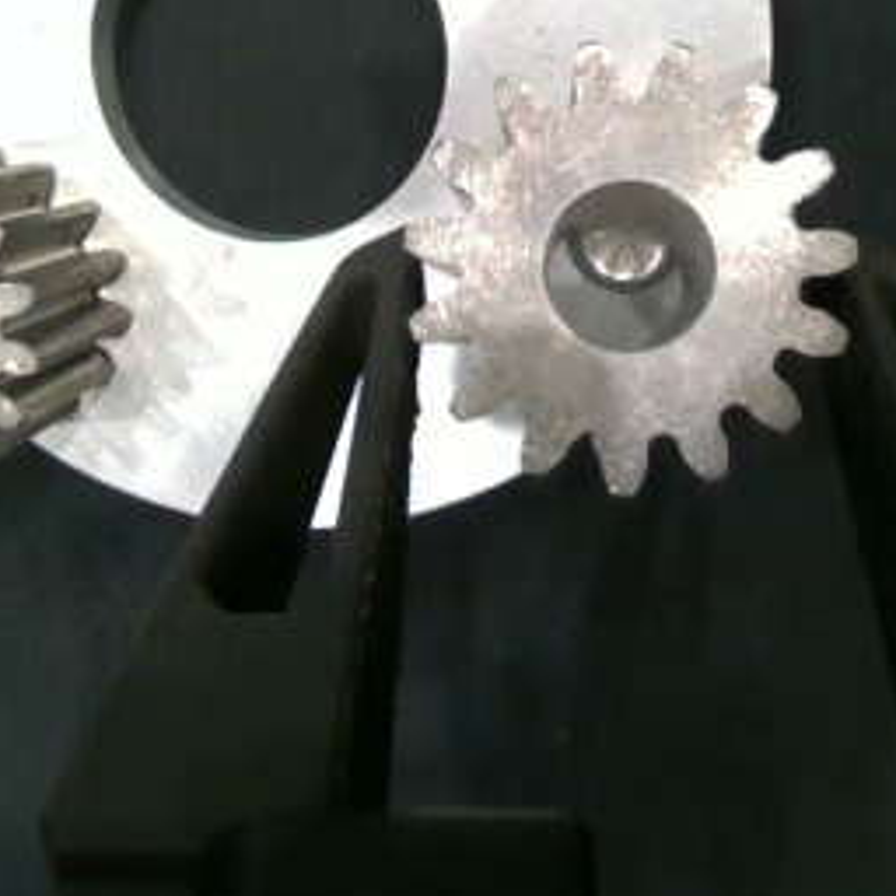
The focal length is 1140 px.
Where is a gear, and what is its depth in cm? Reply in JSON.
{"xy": [628, 250], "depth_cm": 11.1}
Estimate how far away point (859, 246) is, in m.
0.110
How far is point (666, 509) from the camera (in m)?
0.171
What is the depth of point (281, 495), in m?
0.091
